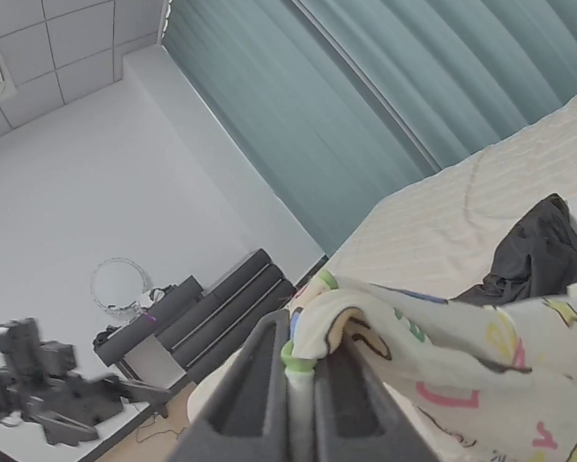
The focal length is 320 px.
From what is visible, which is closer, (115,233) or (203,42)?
(203,42)

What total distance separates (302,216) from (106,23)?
2559 millimetres

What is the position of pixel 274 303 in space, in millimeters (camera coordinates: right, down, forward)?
(-118, 643, 2871)

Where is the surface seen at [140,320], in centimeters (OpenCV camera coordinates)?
(-114.2, 74.0, 241.5)

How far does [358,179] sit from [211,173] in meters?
1.418

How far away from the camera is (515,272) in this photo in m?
0.439

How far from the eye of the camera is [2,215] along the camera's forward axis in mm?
2386

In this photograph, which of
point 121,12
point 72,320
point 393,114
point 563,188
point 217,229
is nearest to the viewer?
point 563,188

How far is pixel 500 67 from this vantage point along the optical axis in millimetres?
1146

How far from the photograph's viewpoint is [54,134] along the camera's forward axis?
2.689m

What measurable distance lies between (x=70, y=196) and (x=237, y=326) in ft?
6.385

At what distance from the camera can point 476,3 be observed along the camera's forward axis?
3.352 ft

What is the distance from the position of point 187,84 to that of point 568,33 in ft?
10.399

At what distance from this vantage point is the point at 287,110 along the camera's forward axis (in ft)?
7.538

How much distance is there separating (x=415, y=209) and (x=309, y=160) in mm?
1321

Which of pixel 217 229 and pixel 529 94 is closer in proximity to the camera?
pixel 529 94

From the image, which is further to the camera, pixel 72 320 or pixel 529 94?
pixel 72 320

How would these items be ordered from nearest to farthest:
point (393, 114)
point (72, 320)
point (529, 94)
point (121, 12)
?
1. point (529, 94)
2. point (393, 114)
3. point (121, 12)
4. point (72, 320)

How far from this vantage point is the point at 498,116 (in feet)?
4.260

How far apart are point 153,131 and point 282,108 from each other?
161.5 cm

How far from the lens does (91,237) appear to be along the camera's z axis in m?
2.717

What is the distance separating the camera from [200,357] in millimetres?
2493

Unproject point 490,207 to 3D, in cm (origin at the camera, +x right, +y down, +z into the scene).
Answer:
(58.1, -4.2, 83.5)
